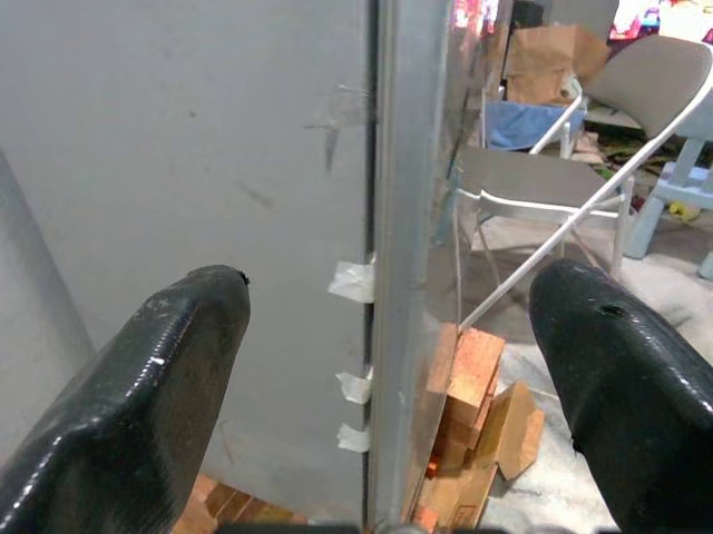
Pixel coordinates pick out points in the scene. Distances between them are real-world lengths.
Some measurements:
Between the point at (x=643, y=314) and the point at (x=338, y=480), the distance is fifty centimetres.
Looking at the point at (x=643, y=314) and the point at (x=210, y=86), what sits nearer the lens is the point at (x=643, y=314).
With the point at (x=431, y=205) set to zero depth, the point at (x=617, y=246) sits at seventy-two centimetres.
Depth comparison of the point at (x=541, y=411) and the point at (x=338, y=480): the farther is the point at (x=541, y=411).
